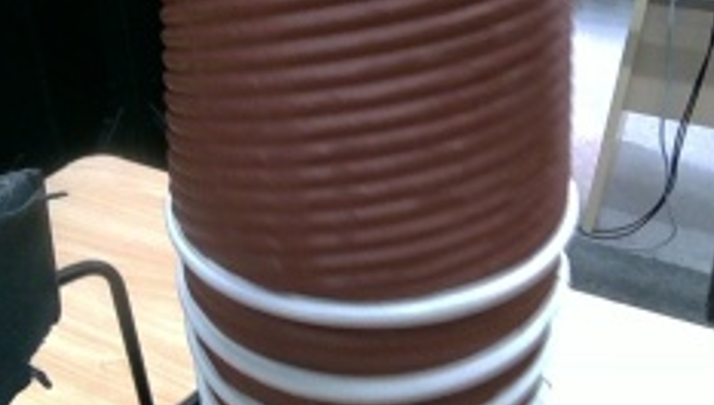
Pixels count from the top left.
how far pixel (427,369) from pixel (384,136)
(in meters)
0.045 m.
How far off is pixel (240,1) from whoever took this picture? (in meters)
0.100 m.
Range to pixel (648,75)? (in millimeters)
1383 mm.
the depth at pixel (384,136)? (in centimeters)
10.5 cm.
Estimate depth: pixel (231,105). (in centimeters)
10.9 cm.
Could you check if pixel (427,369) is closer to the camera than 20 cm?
Yes.
